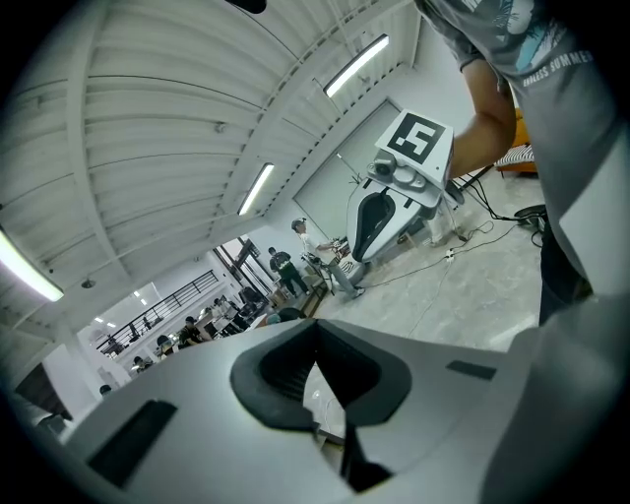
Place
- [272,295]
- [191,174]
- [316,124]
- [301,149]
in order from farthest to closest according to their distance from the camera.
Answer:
[272,295]
[301,149]
[316,124]
[191,174]

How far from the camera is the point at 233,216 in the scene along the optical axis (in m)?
3.067

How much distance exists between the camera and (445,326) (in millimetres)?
906

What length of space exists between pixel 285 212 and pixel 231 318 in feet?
12.412

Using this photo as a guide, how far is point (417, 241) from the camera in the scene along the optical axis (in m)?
2.337

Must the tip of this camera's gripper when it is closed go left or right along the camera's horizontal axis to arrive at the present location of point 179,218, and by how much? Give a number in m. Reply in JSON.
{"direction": "left", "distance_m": 2.054}

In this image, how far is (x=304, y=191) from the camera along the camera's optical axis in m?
3.824

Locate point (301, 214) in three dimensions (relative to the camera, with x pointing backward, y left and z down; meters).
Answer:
(-4.008, 0.366, -0.990)

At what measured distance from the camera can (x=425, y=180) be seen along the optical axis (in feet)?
0.478

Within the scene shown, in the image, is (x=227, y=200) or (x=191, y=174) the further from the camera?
(x=227, y=200)

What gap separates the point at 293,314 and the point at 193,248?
2.392 meters

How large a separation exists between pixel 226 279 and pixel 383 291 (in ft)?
23.407

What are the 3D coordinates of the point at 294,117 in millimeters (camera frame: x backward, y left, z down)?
(-1803, 306, -2017)

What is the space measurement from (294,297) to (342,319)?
93.92 inches

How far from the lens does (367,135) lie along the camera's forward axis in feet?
8.936

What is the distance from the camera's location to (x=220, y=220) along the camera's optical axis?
8.933 ft

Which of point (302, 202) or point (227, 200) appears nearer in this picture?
point (227, 200)

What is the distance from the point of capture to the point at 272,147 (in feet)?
6.848

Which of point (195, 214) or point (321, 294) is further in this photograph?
point (321, 294)

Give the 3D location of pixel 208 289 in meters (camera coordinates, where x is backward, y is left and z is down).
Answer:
(-6.073, 5.098, 1.915)

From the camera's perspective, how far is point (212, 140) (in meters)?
1.214

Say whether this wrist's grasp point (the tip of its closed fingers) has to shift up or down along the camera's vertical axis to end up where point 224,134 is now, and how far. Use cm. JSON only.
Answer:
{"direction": "up", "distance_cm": 136.3}

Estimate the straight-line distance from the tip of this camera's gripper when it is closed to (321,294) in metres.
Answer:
3.593

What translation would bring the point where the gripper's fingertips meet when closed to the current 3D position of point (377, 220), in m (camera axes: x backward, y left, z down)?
(-0.092, -0.082, -0.096)

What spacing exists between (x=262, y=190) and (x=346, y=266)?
8.354 feet

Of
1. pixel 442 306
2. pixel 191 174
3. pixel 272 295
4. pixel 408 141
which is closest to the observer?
pixel 408 141

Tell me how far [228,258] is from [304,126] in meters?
6.158
